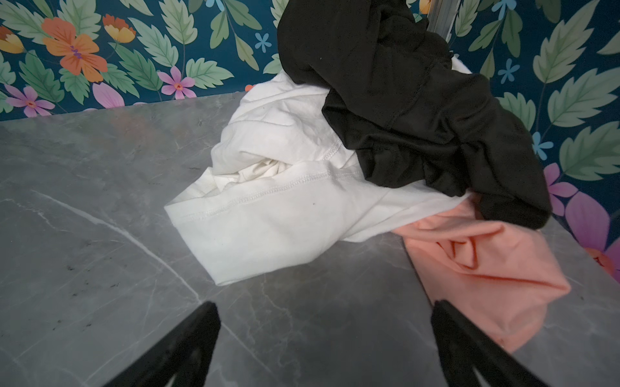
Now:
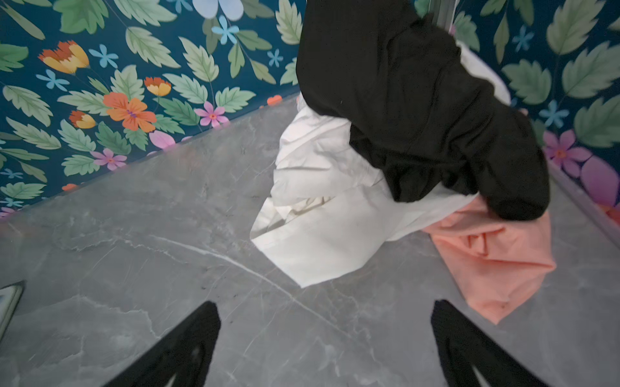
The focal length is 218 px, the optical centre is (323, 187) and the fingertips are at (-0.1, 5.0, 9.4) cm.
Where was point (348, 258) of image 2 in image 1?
[293, 248]
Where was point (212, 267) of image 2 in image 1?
[98, 242]
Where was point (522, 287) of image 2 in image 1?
[524, 318]
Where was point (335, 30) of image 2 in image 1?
out of view
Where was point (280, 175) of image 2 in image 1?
[229, 129]
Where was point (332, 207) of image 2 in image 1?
[285, 178]
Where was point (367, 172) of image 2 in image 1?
[337, 149]
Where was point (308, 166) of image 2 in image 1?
[267, 121]
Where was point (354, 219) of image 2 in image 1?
[310, 196]
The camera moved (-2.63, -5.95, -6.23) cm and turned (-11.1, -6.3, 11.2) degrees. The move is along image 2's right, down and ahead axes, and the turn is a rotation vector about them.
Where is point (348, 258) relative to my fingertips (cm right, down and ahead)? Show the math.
Match in image 1: (293, 248)
Lens distortion: small
Without the rotation = (293, 248) rotated by (11.1, 6.3, -11.2) degrees = (326, 206)
Disparity in y = 206 - 258 = -52 px
Pixels from centre = 206 - 187 = 19 px
Depth = (focal length · move down - pixels from centre · move ahead) / disparity = (218 · (-5.95) - 19 · (-6.23)) / (-52) = (-1297.1 - (-118.37)) / (-52) = -1178.73 / (-52) = 22.7 cm
Right of the camera ≈ 2.6 cm
Down from the camera ≈ 7.0 cm
From the fingertips = (right, down, depth) - fingertips = (2.6, 7.0, 22.7) - (-0.1, 5.0, 9.4) = (2.7, 2.0, 13.3) cm
Would closing now pinch that exact spot? no
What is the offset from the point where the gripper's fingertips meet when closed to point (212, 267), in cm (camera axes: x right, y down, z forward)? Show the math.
Match in image 1: (98, 242)
Lens distortion: small
Without the rotation = (98, 242) rotated by (11.1, 6.3, -11.2) degrees = (159, 230)
Disparity in x = 159 - 212 = -53 px
Pixels from centre = 159 - 323 = -164 px
Depth = (focal length · move right - pixels from centre · move ahead) / disparity = (218 · (-2.63) - (-164) · (-6.23)) / (-53) = (-573.34 - 1021.72) / (-53) = -1595.06 / (-53) = 30.1 cm
Right of the camera ≈ -15.5 cm
Down from the camera ≈ 10.5 cm
From the fingertips = (right, down, depth) - fingertips = (-15.5, 10.5, 30.1) - (-0.1, 5.0, 9.4) = (-15.4, 5.5, 20.7) cm
Would closing now pinch that exact spot? no
